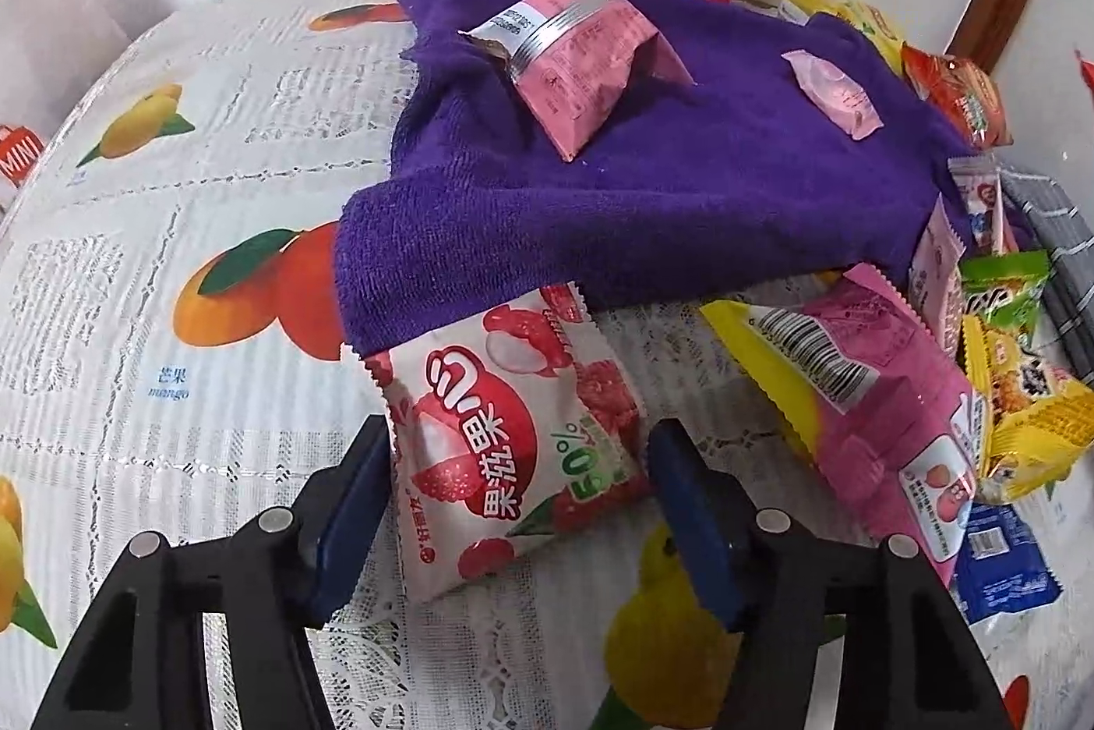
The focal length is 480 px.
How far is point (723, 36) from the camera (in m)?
0.265
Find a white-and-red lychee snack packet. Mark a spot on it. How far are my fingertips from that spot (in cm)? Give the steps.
Where the fingertips would meet: pixel (523, 428), depth ≈ 13.1 cm
White-and-red lychee snack packet: pixel (516, 410), depth ≈ 10.7 cm
Forward = object depth - fingertip depth = 10.7 - 13.1 = -2.4 cm
Right of the fingertips ≈ -0.2 cm
Down from the fingertips ≈ -1.1 cm
Total distance = √(forward² + right² + down²) = √((-2.4)² + (-0.2)² + (-1.1)²) = 2.6 cm
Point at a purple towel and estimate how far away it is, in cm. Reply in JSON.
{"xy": [434, 235], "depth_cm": 12.0}
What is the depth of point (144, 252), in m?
0.147
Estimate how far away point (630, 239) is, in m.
0.130
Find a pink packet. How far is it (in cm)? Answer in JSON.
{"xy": [572, 44], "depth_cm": 17.2}
